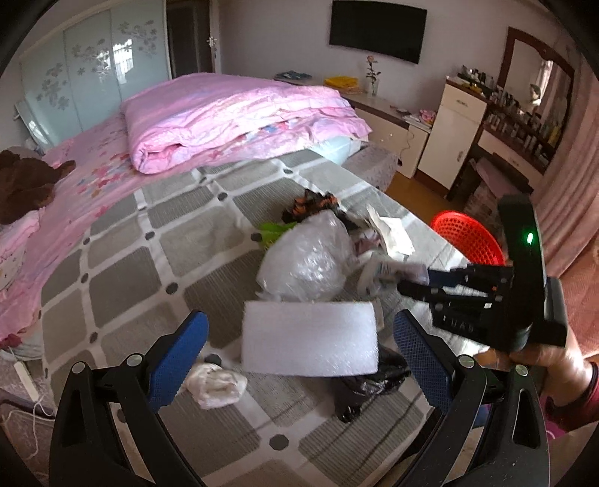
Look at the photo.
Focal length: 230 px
the depth at the point at (327, 80)? (in inches) Reply in plain English. Answer: The range from the camera to the point at (327, 80) is 61.3 inches.
The point at (326, 226) is how far from the camera? (in inches) Reply in plain English. Answer: The point at (326, 226) sits 8.2 inches from the camera.
How far into the scene is the point at (303, 140), counting from the camera? (in inches) Reply in plain English. Answer: Relative to the camera, the point at (303, 140) sits at a depth of 30.7 inches.
Can you see whether the point at (487, 301) or the point at (188, 144) is farther from the camera? Reply in plain English. Answer: Depth comparison of the point at (487, 301) and the point at (188, 144): the farther is the point at (188, 144).
How far from the camera would you say the point at (441, 364) is? (in inches) Reply in plain English. Answer: Relative to the camera, the point at (441, 364) sits at a depth of 2.5 inches.
Depth to the point at (396, 256), please. (in inches) Reply in plain English. Answer: Looking through the camera, the point at (396, 256) is about 11.5 inches away.
Give the 3D distance separating the point at (441, 364) and the point at (327, 80). (in inches) Reply in plain English. Answer: distance from the point at (441, 364) to the point at (327, 80) is roughly 82.7 inches
